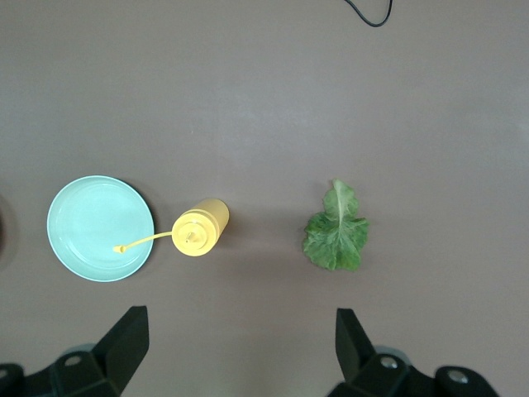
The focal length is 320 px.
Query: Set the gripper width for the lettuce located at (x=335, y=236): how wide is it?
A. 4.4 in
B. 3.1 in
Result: A
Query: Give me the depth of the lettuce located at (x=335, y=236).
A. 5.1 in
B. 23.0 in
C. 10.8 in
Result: B
